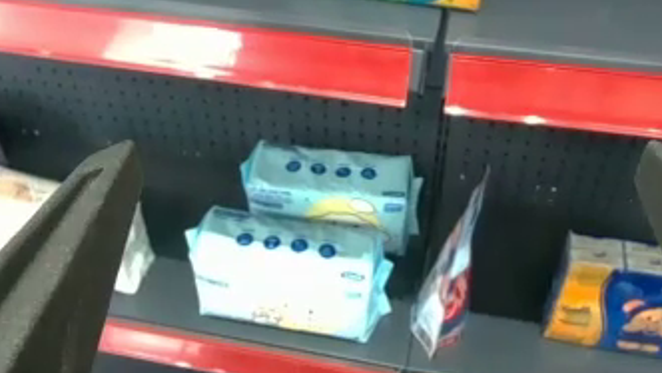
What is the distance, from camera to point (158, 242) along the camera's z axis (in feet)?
2.837

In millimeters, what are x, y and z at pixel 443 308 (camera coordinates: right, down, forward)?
(111, 121, 649)

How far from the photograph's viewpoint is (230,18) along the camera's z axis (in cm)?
44.8

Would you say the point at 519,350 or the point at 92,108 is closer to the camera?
the point at 519,350

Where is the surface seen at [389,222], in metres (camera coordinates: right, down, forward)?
(0.069, 0.042, 0.770)

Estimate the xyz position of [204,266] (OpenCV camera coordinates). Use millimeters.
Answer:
(-136, 86, 709)

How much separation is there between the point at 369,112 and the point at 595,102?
393 millimetres

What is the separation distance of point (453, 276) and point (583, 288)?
0.445 feet

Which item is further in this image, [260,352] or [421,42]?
[260,352]

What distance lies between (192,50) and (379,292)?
37.4 cm

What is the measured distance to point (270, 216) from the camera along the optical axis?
0.761m

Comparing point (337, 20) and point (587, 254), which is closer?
point (337, 20)

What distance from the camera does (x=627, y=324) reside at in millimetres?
683

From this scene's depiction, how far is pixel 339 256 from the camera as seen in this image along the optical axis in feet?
2.281

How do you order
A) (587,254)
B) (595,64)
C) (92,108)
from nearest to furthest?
(595,64)
(587,254)
(92,108)

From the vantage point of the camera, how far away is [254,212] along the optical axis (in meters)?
0.794

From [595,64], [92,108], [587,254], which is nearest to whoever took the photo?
[595,64]

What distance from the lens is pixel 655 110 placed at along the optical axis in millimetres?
409

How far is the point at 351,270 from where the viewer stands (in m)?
0.684

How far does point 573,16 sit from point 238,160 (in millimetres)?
517

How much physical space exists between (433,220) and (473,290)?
10.2 centimetres

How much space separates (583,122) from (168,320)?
1.700 feet

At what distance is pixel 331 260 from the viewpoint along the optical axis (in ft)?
2.265
